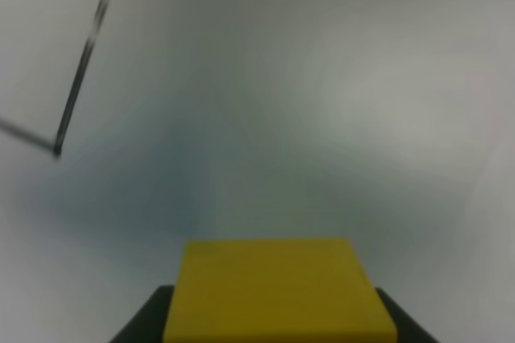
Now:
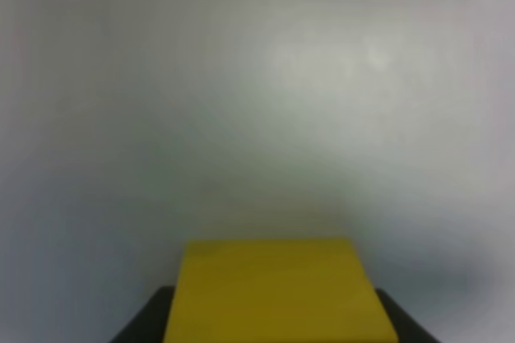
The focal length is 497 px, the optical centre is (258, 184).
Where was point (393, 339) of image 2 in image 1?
on the gripper
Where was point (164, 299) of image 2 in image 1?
on the gripper
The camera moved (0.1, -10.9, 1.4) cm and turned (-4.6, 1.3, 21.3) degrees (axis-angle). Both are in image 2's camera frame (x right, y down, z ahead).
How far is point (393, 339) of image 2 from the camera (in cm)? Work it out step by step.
Same point in image 1: it moves with the camera, so can't triangulate
Depth ≈ 9.4 cm
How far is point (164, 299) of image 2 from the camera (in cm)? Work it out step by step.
Same point in image 1: it moves with the camera, so can't triangulate
Depth ≈ 11.0 cm
